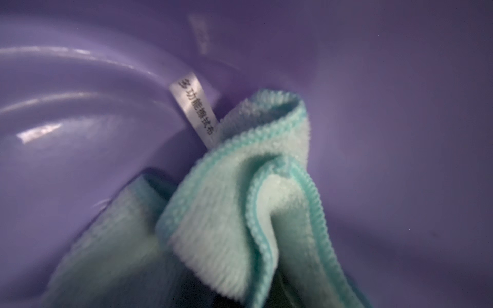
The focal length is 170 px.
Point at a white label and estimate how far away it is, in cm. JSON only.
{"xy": [187, 91], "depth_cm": 8.0}
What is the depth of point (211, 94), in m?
0.086
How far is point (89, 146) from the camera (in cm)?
7.2
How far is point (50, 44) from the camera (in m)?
0.054
